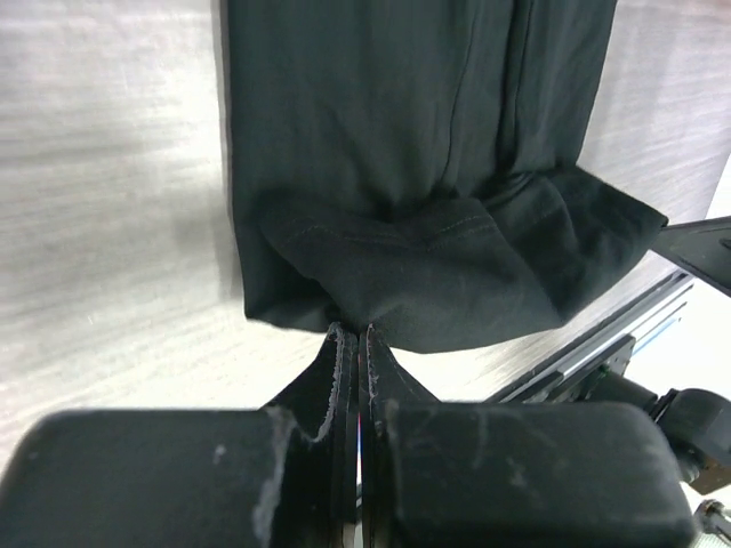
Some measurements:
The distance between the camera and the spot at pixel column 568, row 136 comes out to 28.7 centimetres.
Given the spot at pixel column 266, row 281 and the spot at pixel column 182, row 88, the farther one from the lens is the spot at pixel column 266, row 281.
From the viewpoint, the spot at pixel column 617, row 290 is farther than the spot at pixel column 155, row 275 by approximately 31.3 centimetres.
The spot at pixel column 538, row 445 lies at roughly 3.2 centimetres from the camera.
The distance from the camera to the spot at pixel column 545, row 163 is 28.1 centimetres.
